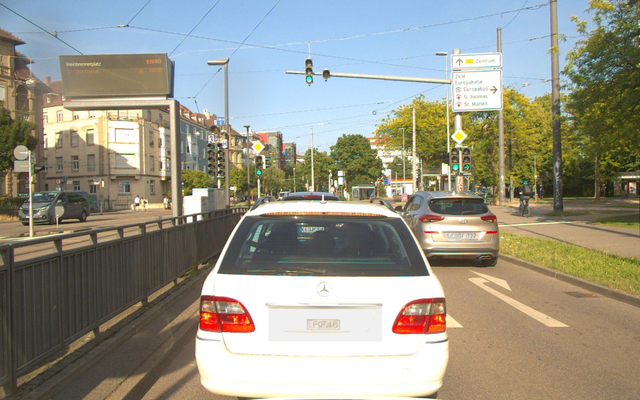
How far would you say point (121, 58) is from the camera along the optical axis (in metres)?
8.30

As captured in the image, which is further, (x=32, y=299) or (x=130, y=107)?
(x=130, y=107)

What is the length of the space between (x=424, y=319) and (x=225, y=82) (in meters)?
11.4

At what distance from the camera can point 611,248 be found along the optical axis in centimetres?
1292

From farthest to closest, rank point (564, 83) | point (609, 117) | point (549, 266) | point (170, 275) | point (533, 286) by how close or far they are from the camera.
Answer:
point (564, 83) > point (609, 117) > point (549, 266) > point (533, 286) > point (170, 275)

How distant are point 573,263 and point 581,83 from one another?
13.1m

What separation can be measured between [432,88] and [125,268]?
50.9 ft

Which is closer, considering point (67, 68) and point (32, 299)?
point (32, 299)

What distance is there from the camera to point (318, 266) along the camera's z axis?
3368 mm

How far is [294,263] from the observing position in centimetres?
347

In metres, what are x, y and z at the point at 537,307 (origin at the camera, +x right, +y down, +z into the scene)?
(3.00, 1.49, 7.60)

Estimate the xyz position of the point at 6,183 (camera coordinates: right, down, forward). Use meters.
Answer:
(-29.60, -1.20, 49.95)

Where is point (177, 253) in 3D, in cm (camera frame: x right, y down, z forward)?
(-215, 78, 783)

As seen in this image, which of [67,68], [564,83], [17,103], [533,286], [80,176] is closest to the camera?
[67,68]

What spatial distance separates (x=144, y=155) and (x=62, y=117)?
13564 mm

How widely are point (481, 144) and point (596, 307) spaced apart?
44308 millimetres

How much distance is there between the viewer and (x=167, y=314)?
6.38 metres

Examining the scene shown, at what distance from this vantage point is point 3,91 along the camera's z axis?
49.7 meters

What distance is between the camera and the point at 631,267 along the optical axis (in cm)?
972

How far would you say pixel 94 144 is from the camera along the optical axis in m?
74.0

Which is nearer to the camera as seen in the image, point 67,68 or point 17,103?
point 67,68

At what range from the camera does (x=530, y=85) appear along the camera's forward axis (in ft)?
100

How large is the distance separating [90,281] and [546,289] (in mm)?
7335
